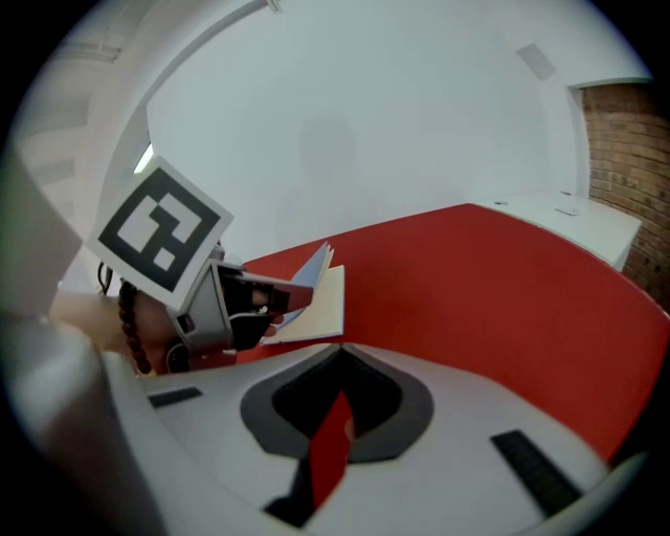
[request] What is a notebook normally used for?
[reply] Writing notes
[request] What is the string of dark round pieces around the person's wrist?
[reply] It is a beaded bracelet.
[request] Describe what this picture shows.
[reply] A wide-angle view shows a hand wearing a device with a black-and-white square marker, holding a small open book or notebook over a red table in a white room with a brick wall to the right.
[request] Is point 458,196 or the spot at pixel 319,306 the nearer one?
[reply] spot at pixel 319,306
